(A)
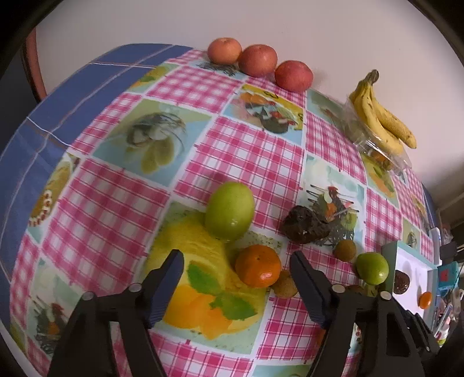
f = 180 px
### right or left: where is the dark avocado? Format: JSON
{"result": "right"}

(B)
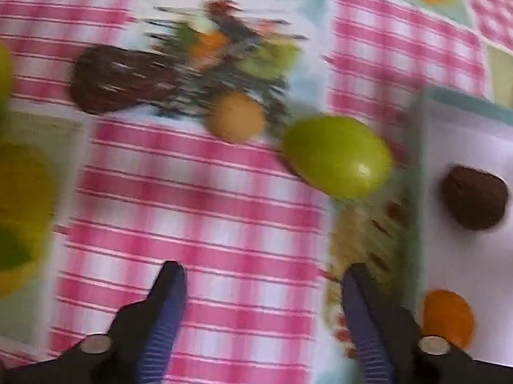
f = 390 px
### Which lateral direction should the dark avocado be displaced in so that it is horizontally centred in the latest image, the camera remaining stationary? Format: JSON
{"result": "right"}

